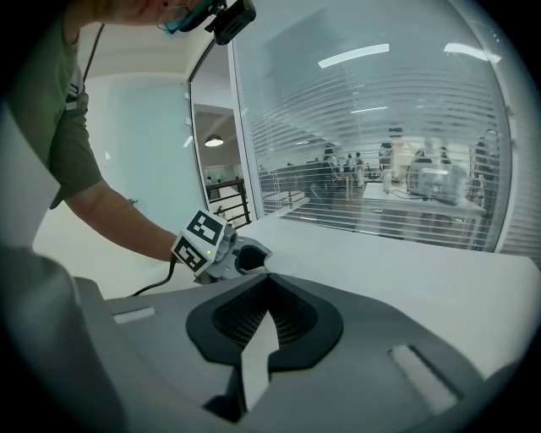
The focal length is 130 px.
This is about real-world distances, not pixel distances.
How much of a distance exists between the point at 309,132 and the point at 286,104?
6.63 inches

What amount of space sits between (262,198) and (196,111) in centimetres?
164.9

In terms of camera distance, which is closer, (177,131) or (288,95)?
(288,95)

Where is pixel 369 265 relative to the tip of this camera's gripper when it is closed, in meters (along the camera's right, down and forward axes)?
(0.240, 0.077, 0.146)

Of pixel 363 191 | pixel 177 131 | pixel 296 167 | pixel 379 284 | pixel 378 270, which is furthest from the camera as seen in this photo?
pixel 177 131

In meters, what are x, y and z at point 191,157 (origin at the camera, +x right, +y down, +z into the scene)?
(-0.849, -0.568, 1.136)

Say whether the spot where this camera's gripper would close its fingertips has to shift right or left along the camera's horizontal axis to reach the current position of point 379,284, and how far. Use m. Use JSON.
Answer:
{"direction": "right", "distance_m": 0.226}

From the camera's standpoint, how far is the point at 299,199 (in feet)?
1.764

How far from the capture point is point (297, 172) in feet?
1.681

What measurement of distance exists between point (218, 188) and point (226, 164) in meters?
1.739

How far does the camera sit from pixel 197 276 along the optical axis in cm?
18.7

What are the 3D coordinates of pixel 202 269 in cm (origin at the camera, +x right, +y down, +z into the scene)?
(-10.9, 8.7, 17.2)

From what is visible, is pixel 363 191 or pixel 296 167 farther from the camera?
pixel 296 167

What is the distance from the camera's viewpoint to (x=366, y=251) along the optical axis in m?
0.301

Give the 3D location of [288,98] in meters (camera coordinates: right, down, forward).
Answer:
(0.062, -0.461, 0.415)

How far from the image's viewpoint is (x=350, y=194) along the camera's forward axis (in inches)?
15.25

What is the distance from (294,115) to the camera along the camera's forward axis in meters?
0.432

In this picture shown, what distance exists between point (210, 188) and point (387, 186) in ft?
5.440

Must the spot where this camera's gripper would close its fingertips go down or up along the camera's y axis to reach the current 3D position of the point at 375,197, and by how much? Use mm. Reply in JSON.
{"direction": "up", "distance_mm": 99}

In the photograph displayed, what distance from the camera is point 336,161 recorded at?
39.0 cm

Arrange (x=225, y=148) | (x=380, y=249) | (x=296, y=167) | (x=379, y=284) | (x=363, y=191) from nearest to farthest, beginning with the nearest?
1. (x=379, y=284)
2. (x=380, y=249)
3. (x=363, y=191)
4. (x=296, y=167)
5. (x=225, y=148)

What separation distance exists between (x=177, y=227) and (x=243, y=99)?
1.229 metres

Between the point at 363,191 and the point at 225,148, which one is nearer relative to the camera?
the point at 363,191

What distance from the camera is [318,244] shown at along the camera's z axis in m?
0.381

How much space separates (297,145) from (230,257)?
18.45 inches

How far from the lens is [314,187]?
0.475m

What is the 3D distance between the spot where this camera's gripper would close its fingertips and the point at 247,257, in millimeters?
169
